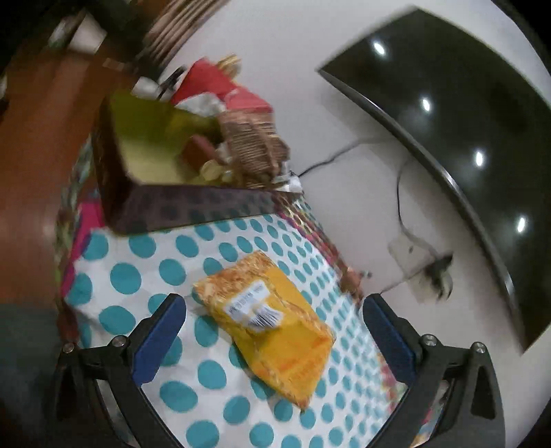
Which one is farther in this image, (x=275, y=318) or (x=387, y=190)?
(x=387, y=190)

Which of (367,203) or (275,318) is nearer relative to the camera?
(275,318)

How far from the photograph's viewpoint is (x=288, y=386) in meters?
0.134

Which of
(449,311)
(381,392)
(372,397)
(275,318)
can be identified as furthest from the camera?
(449,311)

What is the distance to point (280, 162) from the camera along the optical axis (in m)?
0.287

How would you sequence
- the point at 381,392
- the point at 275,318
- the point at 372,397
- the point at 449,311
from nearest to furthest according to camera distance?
the point at 275,318, the point at 372,397, the point at 381,392, the point at 449,311

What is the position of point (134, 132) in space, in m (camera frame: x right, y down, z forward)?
(-0.182, -0.131, 0.208)

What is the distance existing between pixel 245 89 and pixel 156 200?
29.88 inches

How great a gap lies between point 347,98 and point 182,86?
0.506m

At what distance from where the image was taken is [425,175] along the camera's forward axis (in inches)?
16.45

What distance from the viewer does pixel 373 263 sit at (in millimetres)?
485

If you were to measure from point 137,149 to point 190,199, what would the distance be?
12.9 cm

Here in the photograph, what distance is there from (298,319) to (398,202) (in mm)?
440

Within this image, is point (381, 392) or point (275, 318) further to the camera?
point (381, 392)

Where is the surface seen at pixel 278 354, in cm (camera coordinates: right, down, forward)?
(0.3, 9.4, 14.6)

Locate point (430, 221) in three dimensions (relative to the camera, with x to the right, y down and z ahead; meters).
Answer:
(0.375, -0.031, 0.408)

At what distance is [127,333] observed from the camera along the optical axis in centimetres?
10.1

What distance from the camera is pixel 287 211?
0.448 m

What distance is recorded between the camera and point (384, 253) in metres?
0.471

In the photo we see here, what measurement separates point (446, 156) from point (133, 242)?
0.526 metres

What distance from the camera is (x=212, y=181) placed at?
0.898 feet

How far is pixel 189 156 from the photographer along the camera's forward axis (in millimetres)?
260

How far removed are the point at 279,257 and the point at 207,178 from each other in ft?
0.495
